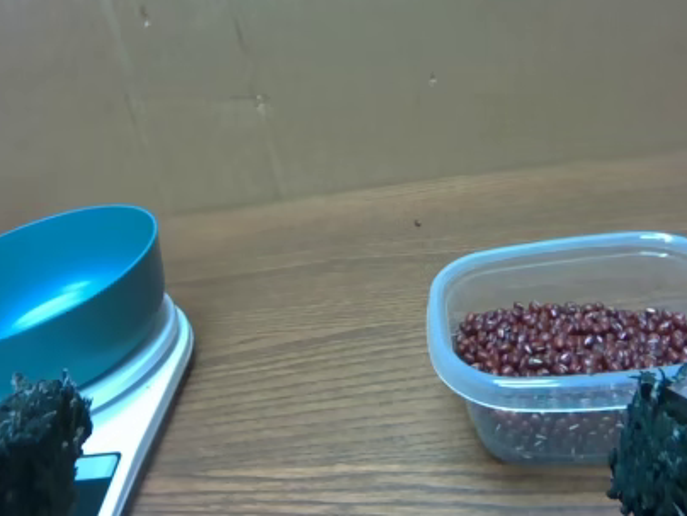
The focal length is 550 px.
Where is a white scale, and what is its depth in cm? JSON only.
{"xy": [130, 394], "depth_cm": 35.0}
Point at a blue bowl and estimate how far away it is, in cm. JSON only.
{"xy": [80, 269], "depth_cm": 43.4}
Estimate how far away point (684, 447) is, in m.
0.08
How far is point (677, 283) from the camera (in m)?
0.31
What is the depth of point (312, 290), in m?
0.47
